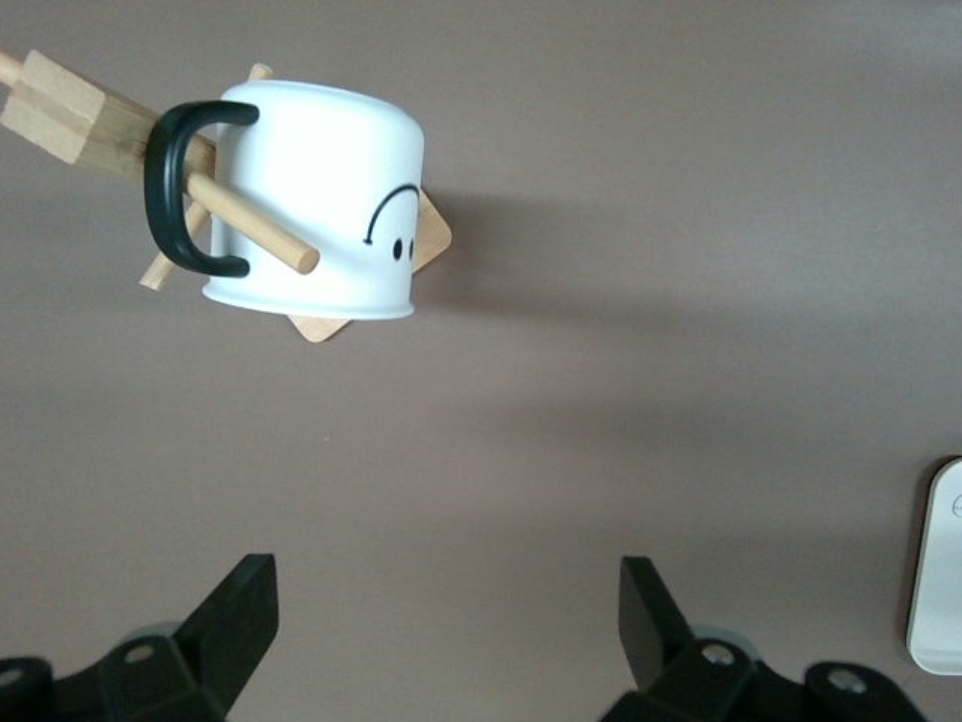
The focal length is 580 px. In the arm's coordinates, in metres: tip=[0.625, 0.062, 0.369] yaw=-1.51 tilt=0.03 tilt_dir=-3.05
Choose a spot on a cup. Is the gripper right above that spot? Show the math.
Cup: at (322, 158)
Spot straight below the gripper: (474, 389)
Error right in the image ≈ -0.049 m
Error up in the image ≈ 0.136 m
Image right, in the arm's axes = (cos(yaw), sin(yaw)) = (cos(-1.51), sin(-1.51)) = (0.061, -0.998)
Image up, in the arm's axes = (-sin(yaw), cos(yaw)) = (0.998, 0.061)
Move = error right * image right + error up * image up = -0.049 * (0.061, -0.998) + 0.136 * (0.998, 0.061) = (0.133, 0.057) m
New position = tip + move = (0.625, 0.062) + (0.133, 0.057) = (0.758, 0.119) m
Length of the move = sqrt(0.133^2 + 0.057^2) = 0.145 m
Lined up (within 0.02 m)? 0.145 >= 0.02, so no
